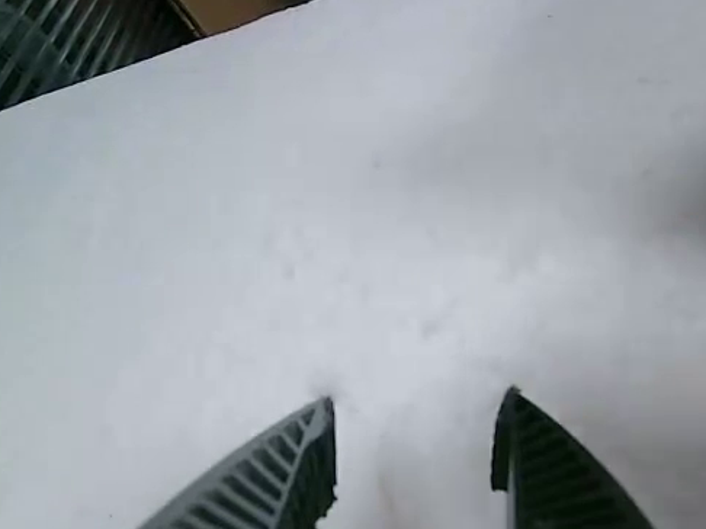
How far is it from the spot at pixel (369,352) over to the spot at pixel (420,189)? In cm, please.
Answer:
7.4 centimeters
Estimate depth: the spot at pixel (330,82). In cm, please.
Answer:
33.4 centimeters
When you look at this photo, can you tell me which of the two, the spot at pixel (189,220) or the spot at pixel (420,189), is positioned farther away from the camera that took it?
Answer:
The spot at pixel (189,220)
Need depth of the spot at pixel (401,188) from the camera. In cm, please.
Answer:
26.8 centimeters
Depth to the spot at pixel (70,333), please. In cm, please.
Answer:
30.4 centimeters
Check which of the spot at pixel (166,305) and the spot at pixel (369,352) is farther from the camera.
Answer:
The spot at pixel (166,305)
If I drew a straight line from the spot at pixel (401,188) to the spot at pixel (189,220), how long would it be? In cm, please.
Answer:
10.9 centimeters
